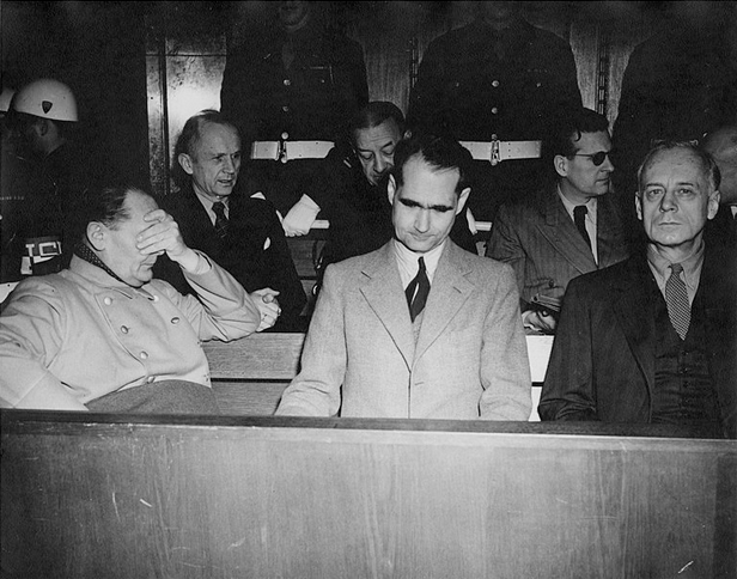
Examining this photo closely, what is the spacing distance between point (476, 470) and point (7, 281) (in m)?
2.07

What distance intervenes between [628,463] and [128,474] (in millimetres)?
804

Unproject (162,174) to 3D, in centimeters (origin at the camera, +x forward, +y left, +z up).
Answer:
(419, 112, 63)

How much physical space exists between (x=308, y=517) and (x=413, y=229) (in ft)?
2.48

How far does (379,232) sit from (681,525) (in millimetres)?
1742

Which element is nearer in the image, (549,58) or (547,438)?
(547,438)

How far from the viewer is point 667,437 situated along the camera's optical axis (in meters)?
1.18

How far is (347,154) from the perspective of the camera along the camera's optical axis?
10.6 feet

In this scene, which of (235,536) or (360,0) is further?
(360,0)

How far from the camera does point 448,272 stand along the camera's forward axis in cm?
180

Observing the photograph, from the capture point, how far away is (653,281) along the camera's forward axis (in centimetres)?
186

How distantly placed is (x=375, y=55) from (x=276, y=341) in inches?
97.4

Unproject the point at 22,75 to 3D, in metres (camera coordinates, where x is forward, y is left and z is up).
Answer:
(3.44, 1.55, 0.96)

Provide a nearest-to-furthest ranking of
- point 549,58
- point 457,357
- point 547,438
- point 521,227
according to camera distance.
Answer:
point 547,438, point 457,357, point 521,227, point 549,58

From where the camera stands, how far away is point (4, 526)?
131cm

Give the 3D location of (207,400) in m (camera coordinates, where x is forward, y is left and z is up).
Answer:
(1.93, 0.40, -0.28)

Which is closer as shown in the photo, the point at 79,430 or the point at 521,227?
the point at 79,430

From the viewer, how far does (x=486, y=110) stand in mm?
3623

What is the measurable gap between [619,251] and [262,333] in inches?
53.0

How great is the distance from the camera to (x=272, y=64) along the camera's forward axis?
373cm

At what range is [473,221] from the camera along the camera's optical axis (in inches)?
125

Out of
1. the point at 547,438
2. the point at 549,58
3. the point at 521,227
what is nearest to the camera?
the point at 547,438

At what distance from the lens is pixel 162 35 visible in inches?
162
